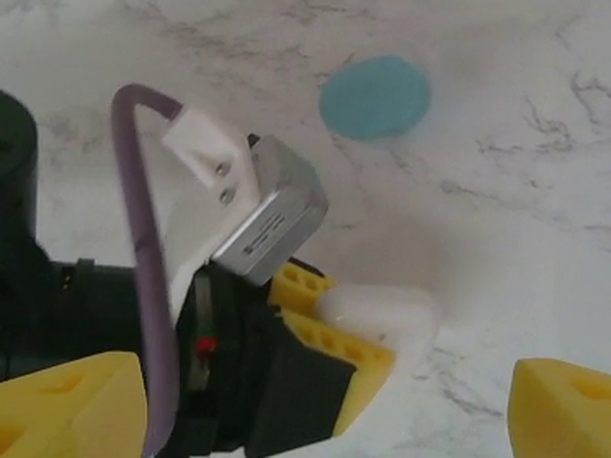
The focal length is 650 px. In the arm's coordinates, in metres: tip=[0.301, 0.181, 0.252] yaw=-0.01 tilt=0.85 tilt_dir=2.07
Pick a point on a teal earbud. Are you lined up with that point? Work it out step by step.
Teal earbud: pixel (374, 97)
Going straight down, the gripper lands at: (583, 336)
Offset right in the image ~ -0.093 m
Offset up in the image ~ 0.124 m
Image right, in the arm's axes = (cos(yaw), sin(yaw)) = (cos(-0.01), sin(-0.01)) = (1.000, -0.010)
Image up, in the arm's axes = (-sin(yaw), cos(yaw)) = (0.010, 1.000)
Move = offset right * image right + offset up * image up = -0.093 * (1.000, -0.010) + 0.124 * (0.010, 1.000) = (-0.092, 0.125) m
Goal = tip + move = (0.301, 0.181) + (-0.092, 0.125) = (0.209, 0.306) m
Distance to move = sqrt((-0.092)**2 + 0.125**2) = 0.155 m
Lined up (within 0.02 m)? 0.155 >= 0.02, so no
